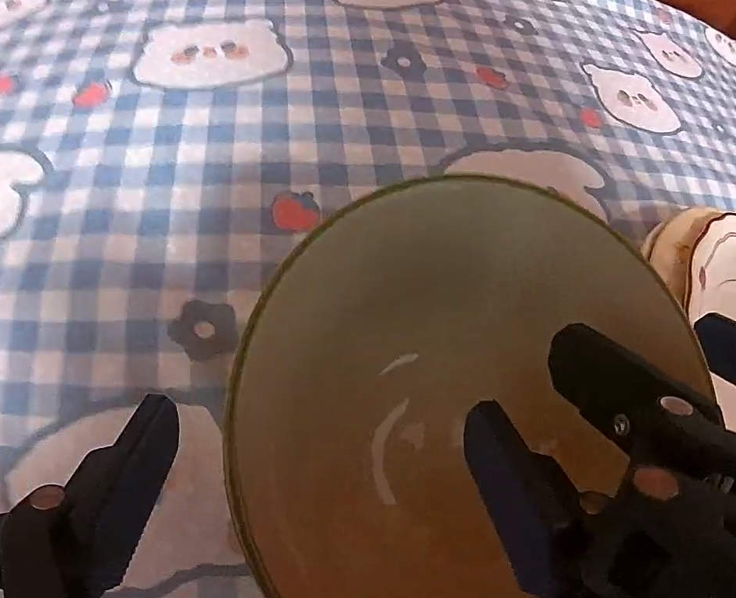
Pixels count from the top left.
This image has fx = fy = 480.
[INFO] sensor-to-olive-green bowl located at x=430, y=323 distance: 13.0 cm.
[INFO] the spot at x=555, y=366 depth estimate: 11.6 cm.
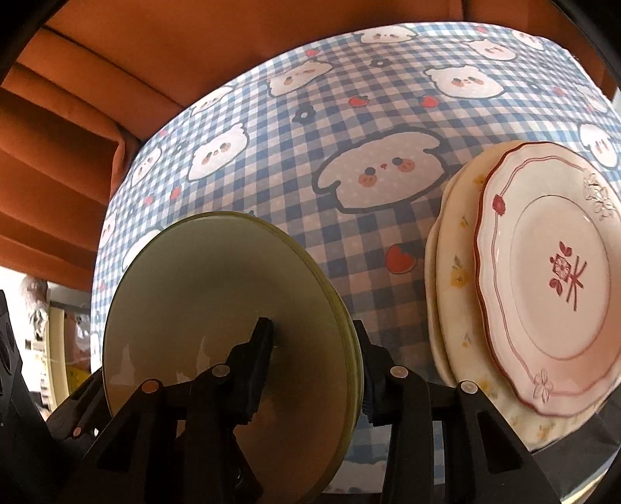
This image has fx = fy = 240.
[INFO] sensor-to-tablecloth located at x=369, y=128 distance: 20.1 cm.
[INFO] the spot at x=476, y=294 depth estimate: 10.1 cm.
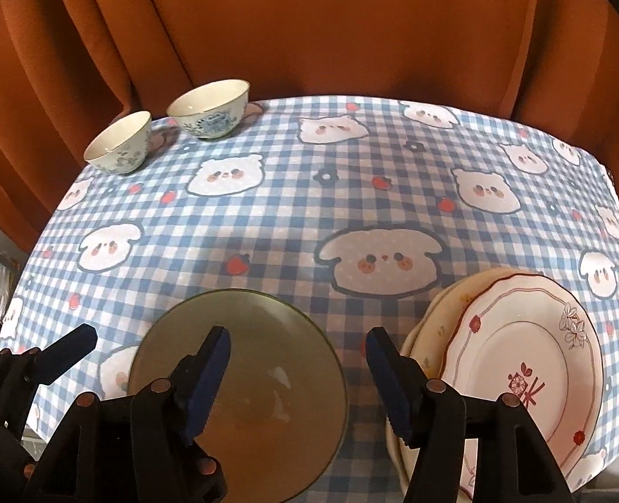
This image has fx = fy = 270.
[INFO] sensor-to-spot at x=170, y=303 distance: 23.0 cm.
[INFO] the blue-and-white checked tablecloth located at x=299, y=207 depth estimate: 28.5 cm.
